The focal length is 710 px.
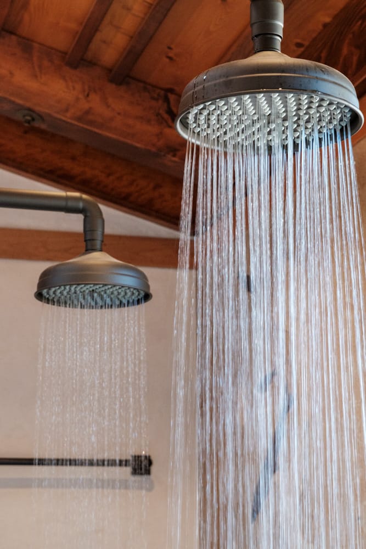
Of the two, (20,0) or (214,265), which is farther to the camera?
(214,265)

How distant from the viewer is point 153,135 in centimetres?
287

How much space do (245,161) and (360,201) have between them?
126 cm

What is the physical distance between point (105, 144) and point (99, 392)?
4.61ft

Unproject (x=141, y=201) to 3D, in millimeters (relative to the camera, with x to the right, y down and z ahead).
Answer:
(-226, -403, 3924)

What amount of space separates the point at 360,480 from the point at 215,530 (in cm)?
132

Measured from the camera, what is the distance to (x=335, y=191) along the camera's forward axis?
253 centimetres

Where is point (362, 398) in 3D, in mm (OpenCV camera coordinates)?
(637, 439, 2533)

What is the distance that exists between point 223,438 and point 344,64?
200 centimetres

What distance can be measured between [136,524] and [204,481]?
42cm

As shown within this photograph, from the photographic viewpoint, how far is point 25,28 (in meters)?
2.68

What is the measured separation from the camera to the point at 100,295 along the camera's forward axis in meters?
1.95

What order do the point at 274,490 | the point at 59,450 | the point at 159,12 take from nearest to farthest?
1. the point at 159,12
2. the point at 274,490
3. the point at 59,450

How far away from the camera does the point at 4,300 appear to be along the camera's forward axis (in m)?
3.84

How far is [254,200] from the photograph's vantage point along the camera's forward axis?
5.35 feet

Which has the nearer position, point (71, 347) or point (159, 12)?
point (159, 12)

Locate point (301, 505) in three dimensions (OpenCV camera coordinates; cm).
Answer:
(44, 87, 267)

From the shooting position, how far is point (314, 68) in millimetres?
972

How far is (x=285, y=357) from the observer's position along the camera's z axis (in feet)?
10.3

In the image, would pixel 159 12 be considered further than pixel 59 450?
No

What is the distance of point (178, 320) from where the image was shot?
13.6 feet

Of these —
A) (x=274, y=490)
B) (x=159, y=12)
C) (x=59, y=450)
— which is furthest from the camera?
(x=59, y=450)

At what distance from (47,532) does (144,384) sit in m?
0.89
